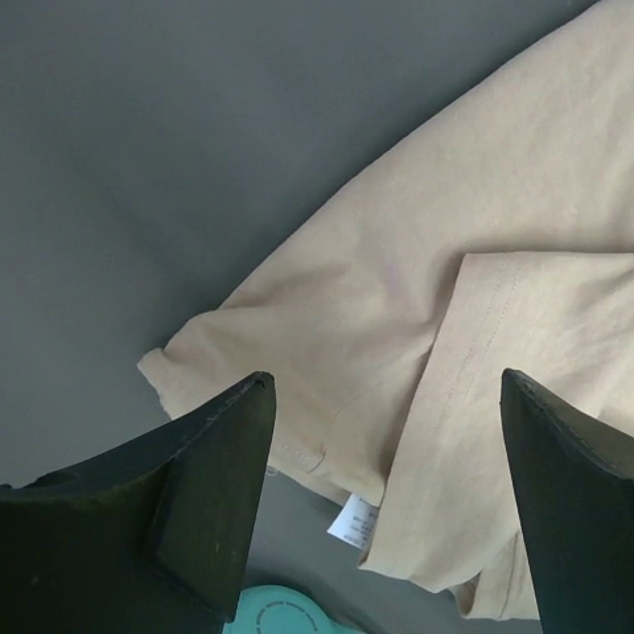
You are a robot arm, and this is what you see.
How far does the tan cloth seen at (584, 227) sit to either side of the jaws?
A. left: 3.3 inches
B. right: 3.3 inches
B
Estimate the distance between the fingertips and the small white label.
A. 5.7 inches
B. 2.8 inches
A
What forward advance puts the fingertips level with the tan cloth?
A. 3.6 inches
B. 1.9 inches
A
